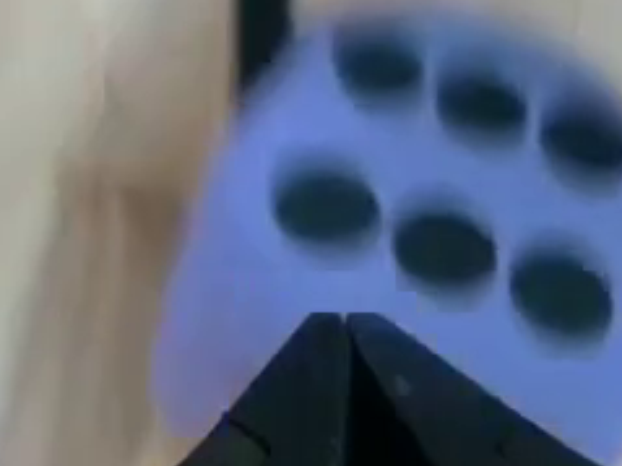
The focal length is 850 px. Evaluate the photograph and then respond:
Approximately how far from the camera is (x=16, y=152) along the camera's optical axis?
204 millimetres

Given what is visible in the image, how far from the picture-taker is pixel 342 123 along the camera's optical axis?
0.135m

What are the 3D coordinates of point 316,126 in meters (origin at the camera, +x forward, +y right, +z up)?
(0.134, 0.001, 0.017)

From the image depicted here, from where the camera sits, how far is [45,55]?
214 mm

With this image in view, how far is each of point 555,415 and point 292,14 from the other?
74 mm

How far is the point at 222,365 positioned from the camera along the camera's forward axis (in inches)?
5.03

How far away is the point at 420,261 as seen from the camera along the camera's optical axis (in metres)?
0.127

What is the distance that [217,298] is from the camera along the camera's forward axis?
0.127 meters

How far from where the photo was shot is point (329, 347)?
0.094 m

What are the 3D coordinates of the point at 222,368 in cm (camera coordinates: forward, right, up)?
(12.8, -1.4, -2.0)

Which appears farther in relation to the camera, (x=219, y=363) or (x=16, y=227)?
(x=16, y=227)

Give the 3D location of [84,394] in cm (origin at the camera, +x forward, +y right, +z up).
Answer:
(19.0, -5.1, -3.6)

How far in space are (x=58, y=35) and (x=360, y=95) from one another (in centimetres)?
11.2

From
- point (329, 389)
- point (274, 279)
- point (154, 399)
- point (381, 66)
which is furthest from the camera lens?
point (154, 399)

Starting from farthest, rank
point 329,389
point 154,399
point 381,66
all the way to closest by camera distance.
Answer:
point 154,399
point 381,66
point 329,389

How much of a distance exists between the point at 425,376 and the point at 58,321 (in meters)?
0.129

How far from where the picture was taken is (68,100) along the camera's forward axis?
21.2 centimetres

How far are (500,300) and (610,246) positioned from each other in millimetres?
22

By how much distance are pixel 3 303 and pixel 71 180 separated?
34 mm

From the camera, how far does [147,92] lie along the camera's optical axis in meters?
0.218

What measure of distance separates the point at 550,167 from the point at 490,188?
0.012 metres

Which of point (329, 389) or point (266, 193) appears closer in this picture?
point (329, 389)

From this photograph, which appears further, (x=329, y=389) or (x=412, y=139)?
(x=412, y=139)
